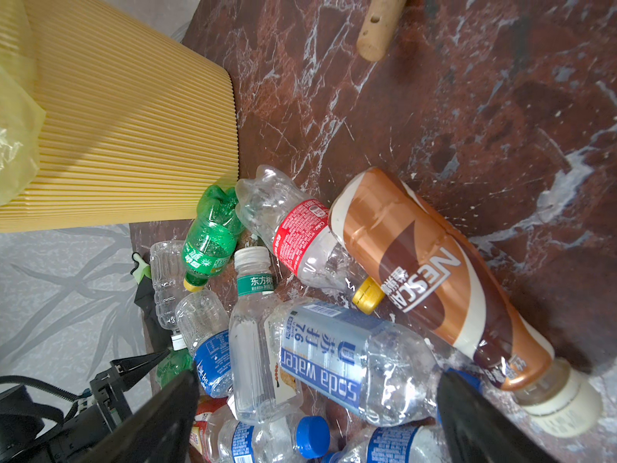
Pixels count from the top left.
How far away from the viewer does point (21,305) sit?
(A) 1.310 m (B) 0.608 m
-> B
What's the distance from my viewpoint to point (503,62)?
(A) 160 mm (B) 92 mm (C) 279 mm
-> A
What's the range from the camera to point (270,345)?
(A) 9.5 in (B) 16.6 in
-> A
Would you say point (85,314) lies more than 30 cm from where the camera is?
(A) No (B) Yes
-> B
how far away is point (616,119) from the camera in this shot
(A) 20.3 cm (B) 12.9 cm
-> B
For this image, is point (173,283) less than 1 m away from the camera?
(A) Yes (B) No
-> A
